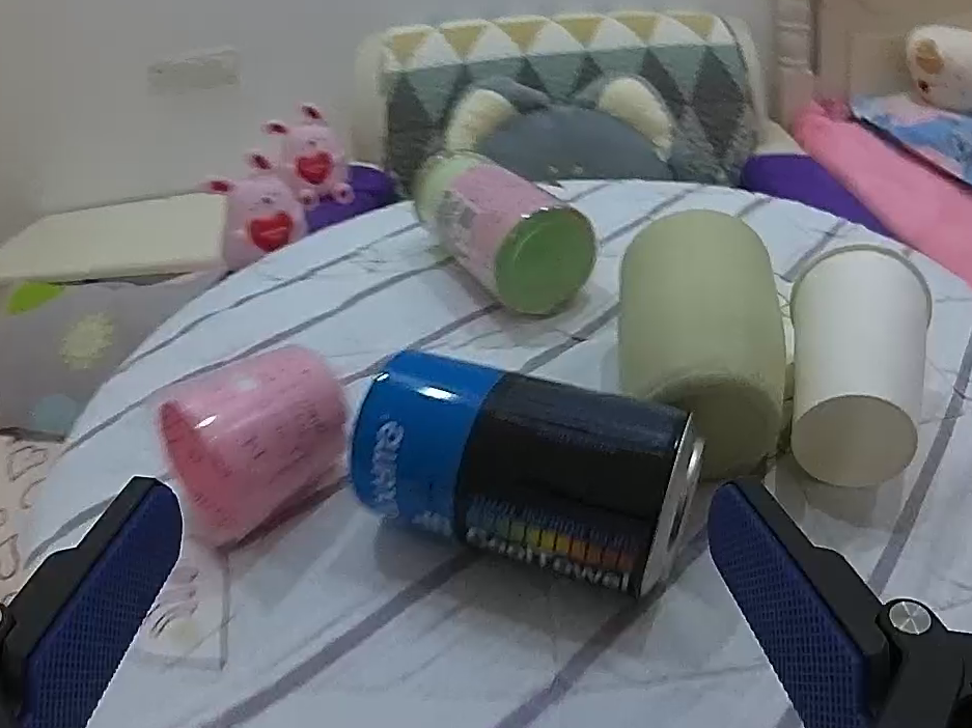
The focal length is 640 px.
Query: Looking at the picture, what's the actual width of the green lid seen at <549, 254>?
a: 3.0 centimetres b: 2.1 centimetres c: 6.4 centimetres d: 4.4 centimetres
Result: c
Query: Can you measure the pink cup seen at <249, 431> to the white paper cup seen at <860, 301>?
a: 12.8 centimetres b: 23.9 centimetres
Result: b
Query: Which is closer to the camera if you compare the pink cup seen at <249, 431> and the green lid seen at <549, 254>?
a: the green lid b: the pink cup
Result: b
